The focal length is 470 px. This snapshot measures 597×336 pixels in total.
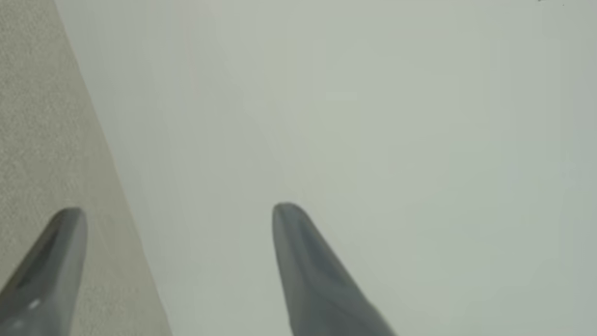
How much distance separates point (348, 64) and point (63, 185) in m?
0.44

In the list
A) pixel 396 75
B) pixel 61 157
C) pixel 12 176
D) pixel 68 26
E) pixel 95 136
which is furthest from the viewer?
pixel 396 75

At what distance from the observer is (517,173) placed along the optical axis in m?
0.77

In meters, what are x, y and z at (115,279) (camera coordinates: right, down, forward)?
(-0.154, 0.094, 0.375)

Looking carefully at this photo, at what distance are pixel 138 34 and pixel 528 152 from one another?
22.64 inches

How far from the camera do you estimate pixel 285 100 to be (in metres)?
0.66

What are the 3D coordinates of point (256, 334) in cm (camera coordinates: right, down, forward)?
(-8.2, 32.2, 90.2)

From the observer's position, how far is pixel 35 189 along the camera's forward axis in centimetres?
25.8

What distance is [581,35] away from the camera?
0.67 metres

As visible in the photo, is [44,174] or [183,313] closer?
[44,174]

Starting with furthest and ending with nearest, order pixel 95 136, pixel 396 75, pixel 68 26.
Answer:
pixel 396 75 > pixel 68 26 > pixel 95 136

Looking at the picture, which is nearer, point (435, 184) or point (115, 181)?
point (115, 181)

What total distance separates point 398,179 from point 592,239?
0.35 m

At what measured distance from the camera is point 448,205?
789 mm

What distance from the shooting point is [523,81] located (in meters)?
0.70

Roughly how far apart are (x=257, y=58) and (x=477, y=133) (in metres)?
0.34

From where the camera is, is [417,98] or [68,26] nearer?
[68,26]

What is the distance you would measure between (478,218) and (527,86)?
0.721ft

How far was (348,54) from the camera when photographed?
64.0 cm

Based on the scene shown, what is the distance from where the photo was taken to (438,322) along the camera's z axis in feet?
3.05

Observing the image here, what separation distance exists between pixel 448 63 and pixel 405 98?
68 millimetres

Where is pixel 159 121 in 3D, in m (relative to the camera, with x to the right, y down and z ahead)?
(-0.195, -0.067, 0.645)

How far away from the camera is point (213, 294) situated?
0.83m
